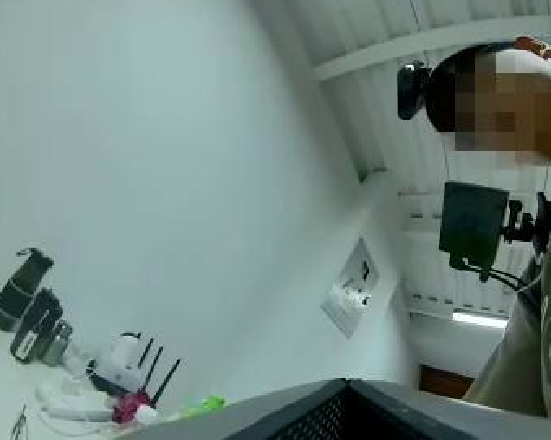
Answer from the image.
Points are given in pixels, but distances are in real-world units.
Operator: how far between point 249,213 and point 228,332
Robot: Point 228,332 lies at a distance from point 249,213 of about 0.63 metres.
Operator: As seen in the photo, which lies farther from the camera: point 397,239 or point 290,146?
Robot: Of point 397,239 and point 290,146, the one with the larger depth is point 397,239.
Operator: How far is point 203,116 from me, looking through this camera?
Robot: Point 203,116 lies at roughly 1.15 metres from the camera.
